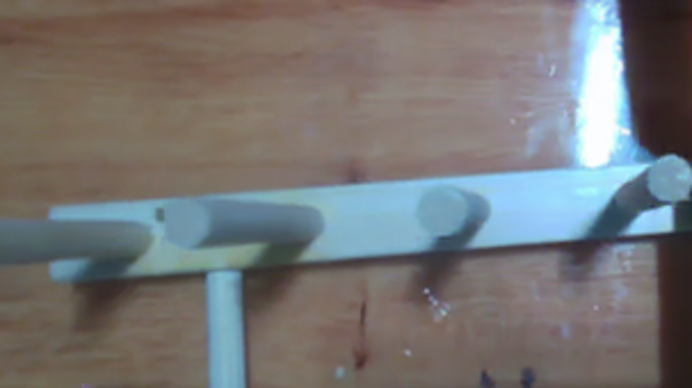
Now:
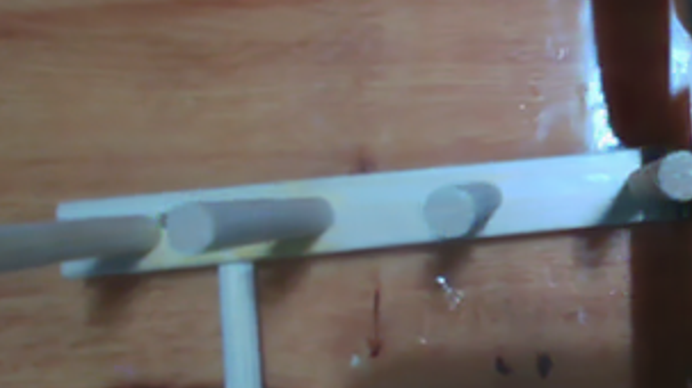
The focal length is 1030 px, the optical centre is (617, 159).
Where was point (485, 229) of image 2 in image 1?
[474, 240]
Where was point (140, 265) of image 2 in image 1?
[129, 270]
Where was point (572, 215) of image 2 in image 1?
[559, 228]
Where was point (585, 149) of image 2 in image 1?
[573, 164]
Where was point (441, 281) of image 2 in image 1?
[428, 294]
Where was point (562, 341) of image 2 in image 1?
[548, 354]
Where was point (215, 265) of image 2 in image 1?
[204, 273]
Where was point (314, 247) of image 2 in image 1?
[303, 256]
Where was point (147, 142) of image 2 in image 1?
[140, 150]
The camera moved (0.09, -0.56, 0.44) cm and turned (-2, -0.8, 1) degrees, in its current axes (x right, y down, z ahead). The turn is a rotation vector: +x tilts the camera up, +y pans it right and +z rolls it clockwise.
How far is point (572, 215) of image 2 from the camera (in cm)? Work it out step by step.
Same point in image 1: (559, 228)
Lens distortion: small
Corrected for the turn = (559, 228) rotated by (2, 0.8, -1) degrees = (574, 193)
Parallax in y = 193 − 215 = -22 px
Pixels from centre = 193 − 159 = 34 px
Depth = (focal length × move down − pixels from centre × move ahead) / parallax = (1030 × (-0.56) − 34 × 0.44) / (-22) = (-576.8 − 14.96) / (-22) = -591.76 / (-22) = 26.9 cm
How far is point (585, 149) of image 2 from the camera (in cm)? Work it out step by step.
Same point in image 1: (573, 164)
Lens distortion: small
Corrected for the turn = (573, 164) rotated by (2, 0.8, -1) degrees = (587, 129)
Parallax in y = 129 − 149 = -20 px
Pixels from centre = 129 − 159 = -30 px
Depth = (focal length × move down − pixels from centre × move ahead) / parallax = (1030 × (-0.56) − (-30) × 0.44) / (-20) = (-576.8 − (-13.2)) / (-20) = -563.6 / (-20) = 28.2 cm
